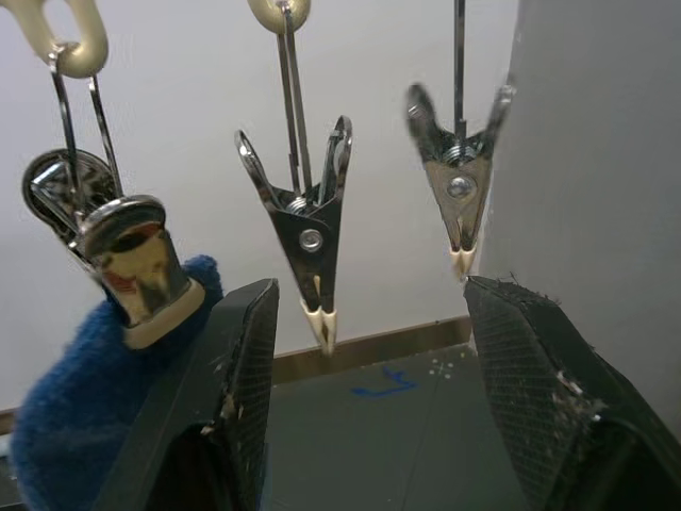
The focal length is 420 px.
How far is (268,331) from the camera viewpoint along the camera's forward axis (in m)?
0.089

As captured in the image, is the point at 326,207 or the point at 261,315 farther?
the point at 326,207

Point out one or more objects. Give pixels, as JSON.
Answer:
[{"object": "blue sock", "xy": [102, 404]}]

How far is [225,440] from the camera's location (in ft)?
0.200

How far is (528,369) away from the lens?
0.074 metres

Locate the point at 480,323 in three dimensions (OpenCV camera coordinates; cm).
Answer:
(3.4, 1.7, 9.8)

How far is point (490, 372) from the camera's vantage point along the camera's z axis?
0.299ft

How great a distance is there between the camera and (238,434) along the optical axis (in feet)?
0.214

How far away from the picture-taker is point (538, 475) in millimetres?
70

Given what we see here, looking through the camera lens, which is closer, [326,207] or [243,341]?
[243,341]

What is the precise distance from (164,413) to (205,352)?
0.012 m

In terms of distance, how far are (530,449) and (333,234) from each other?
0.306 feet

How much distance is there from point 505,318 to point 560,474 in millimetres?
28

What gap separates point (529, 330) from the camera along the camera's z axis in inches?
2.91

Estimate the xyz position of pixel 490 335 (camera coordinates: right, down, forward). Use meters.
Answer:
(0.034, 0.019, 0.092)

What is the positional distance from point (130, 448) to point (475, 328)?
0.078 metres

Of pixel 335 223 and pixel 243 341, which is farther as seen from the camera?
pixel 335 223

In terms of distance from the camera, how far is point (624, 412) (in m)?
0.059
